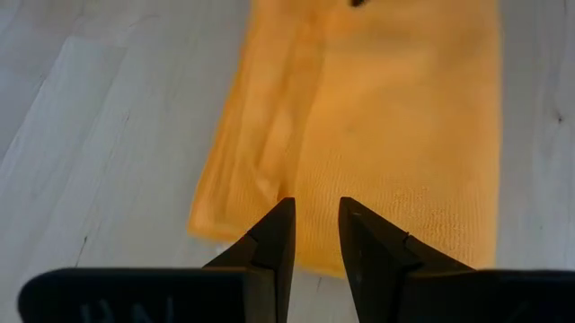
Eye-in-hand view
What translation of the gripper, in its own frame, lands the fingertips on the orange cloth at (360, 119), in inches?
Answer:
About 1.3 inches right, 0.8 inches up and 3.3 inches forward.
